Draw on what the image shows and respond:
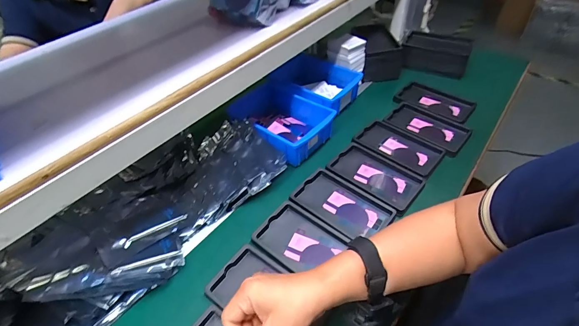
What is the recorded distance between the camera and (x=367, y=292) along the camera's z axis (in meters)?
0.346

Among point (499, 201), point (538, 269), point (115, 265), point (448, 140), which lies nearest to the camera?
point (538, 269)

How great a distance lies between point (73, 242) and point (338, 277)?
1.281 ft

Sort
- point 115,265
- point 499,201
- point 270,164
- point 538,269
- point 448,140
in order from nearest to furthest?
point 538,269, point 499,201, point 115,265, point 270,164, point 448,140

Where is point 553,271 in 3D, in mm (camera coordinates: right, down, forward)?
(186, 76, 222)

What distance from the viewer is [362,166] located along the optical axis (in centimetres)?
60.1

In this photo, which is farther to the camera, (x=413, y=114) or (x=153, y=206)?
(x=413, y=114)

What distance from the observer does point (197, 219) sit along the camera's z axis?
0.520m

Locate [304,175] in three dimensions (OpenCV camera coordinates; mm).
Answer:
(29, 24, 628)

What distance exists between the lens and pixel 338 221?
52.0cm

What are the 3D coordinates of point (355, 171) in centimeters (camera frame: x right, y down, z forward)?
(12.4, 1.7, 59.2)

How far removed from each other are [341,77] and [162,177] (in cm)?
46.4

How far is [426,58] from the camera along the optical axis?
80.3 centimetres

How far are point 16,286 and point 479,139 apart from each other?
2.617 ft

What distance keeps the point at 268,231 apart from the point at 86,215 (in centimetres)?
28.9

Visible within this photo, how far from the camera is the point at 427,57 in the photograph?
802 millimetres

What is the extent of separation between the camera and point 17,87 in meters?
0.808

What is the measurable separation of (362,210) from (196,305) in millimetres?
298

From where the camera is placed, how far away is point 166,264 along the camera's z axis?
45.5 centimetres

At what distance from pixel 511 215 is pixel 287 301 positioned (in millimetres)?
228

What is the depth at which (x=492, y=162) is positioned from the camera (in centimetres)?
99.5

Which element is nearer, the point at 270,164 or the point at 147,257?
the point at 147,257

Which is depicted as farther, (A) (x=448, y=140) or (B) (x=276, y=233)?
(A) (x=448, y=140)
